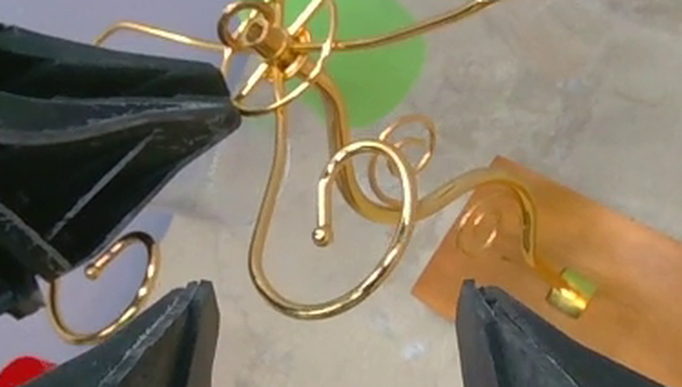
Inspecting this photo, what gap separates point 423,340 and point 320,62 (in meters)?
0.34

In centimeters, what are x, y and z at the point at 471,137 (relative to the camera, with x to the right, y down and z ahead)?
(10.3, -4.5, 62.4)

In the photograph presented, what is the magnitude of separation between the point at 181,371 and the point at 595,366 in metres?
0.06

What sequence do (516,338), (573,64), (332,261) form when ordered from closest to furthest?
(516,338) < (573,64) < (332,261)

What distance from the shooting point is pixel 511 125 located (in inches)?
23.89

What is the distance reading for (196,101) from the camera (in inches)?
10.72

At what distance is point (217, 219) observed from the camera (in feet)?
2.48

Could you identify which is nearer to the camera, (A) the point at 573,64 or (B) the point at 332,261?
(A) the point at 573,64

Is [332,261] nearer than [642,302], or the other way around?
[642,302]

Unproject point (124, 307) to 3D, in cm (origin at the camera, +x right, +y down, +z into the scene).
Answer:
(-21.8, 11.3, 81.0)

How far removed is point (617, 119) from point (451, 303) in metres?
0.17

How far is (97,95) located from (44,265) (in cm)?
5.8

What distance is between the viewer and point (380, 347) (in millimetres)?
603

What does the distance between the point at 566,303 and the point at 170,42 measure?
474 millimetres

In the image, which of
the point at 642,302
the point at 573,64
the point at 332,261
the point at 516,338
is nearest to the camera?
the point at 516,338

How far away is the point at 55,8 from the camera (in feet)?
2.30

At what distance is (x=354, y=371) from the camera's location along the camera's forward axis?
23.97 inches

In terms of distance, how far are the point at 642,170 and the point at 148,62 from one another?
37.4 centimetres

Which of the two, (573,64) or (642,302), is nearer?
(642,302)

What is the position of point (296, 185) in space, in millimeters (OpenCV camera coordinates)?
(-41, -9, 716)

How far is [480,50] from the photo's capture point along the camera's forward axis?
652mm

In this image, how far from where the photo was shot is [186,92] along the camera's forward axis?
11.14 inches

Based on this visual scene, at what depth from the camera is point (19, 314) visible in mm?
258
